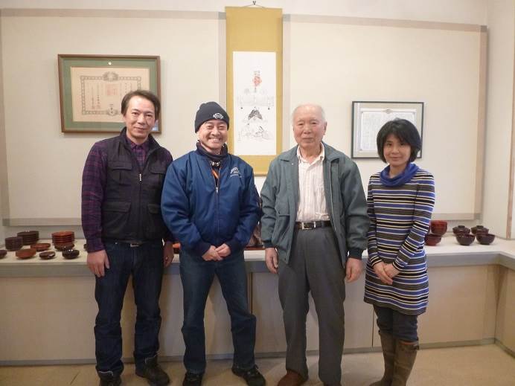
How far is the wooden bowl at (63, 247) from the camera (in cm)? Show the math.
Opposite edges: (54, 246), (74, 245)
Physical size ~ 14.3 cm
Apparent size = sqrt((74 - 54)**2 + (246 - 245)**2) = 20 px
Focal length ~ 370 px
Distance = focal length * physical size / apparent size = 370 * 14.3 / 20 = 264.6 cm
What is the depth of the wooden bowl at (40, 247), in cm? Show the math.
Opposite edges: (31, 248), (50, 244)
Physical size ~ 14.0 cm
Apparent size = sqrt((50 - 31)**2 + (248 - 244)**2) = 19 px
Distance = focal length * physical size / apparent size = 370 * 14.0 / 19 = 272.6 cm
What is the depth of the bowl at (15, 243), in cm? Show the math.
Opposite edges: (4, 243), (23, 243)
Physical size ~ 13.0 cm
Apparent size = 23 - 4 = 19 px
Distance = focal length * physical size / apparent size = 370 * 13.0 / 19 = 253.2 cm
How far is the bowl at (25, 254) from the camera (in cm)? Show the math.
Opposite edges: (15, 254), (36, 253)
Physical size ~ 13.4 cm
Apparent size = sqrt((36 - 15)**2 + (254 - 253)**2) = 21 px
Distance = focal length * physical size / apparent size = 370 * 13.4 / 21 = 236.1 cm
